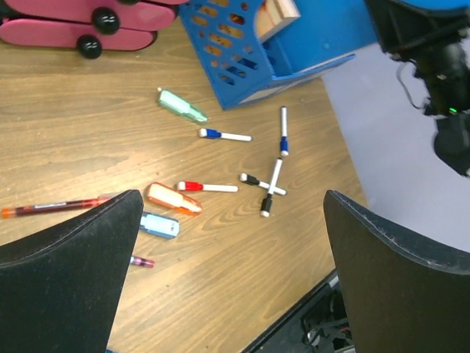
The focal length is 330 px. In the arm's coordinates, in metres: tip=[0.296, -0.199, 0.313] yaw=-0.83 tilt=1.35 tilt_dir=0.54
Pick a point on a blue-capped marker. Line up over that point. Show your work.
Blue-capped marker: pixel (205, 132)
Going straight down, the gripper lands at: (65, 254)
Gap right in the picture ≈ 0.165 m
Gap up in the picture ≈ 0.198 m
Picture right, in the arm's axes = (cos(yaw), sin(yaw)) = (cos(-0.83), sin(-0.83)) = (0.675, -0.738)
Picture up, in the arm's axes = (-sin(yaw), cos(yaw)) = (0.738, 0.675)
Move = gap right · picture right + gap up · picture up = 0.165 · (0.675, -0.738) + 0.198 · (0.738, 0.675) = (0.257, 0.012) m
New position = tip + move = (0.296, -0.199) + (0.257, 0.012) = (0.553, -0.187) m
Length of the move = √(0.257² + 0.012²) = 0.257 m
Lined up to begin with (within 0.02 m)? 0.257 ≥ 0.02, so no
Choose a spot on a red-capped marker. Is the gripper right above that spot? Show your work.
Red-capped marker: pixel (185, 186)
Going straight down, the gripper lands at: (65, 254)
Gap right in the picture ≈ 0.138 m
Gap up in the picture ≈ 0.105 m
Picture right, in the arm's axes = (cos(yaw), sin(yaw)) = (cos(-0.83), sin(-0.83)) = (0.675, -0.738)
Picture up, in the arm's axes = (-sin(yaw), cos(yaw)) = (0.738, 0.675)
Move = gap right · picture right + gap up · picture up = 0.138 · (0.675, -0.738) + 0.105 · (0.738, 0.675) = (0.171, -0.031) m
New position = tip + move = (0.296, -0.199) + (0.171, -0.031) = (0.467, -0.230) m
Length of the move = √(0.171² + (-0.031)²) = 0.174 m
Lined up (within 0.02 m)? 0.174 ≥ 0.02, so no
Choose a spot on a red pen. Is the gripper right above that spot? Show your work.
Red pen: pixel (37, 209)
Going straight down, the gripper lands at: (65, 254)
Gap right in the picture ≈ -0.038 m
Gap up in the picture ≈ 0.043 m
Picture right, in the arm's axes = (cos(yaw), sin(yaw)) = (cos(-0.83), sin(-0.83)) = (0.675, -0.738)
Picture up, in the arm's axes = (-sin(yaw), cos(yaw)) = (0.738, 0.675)
Move = gap right · picture right + gap up · picture up = -0.038 · (0.675, -0.738) + 0.043 · (0.738, 0.675) = (0.006, 0.057) m
New position = tip + move = (0.296, -0.199) + (0.006, 0.057) = (0.302, -0.142) m
Length of the move = √(0.006² + 0.057²) = 0.057 m
Lined up (within 0.02 m)? 0.057 ≥ 0.02, so no
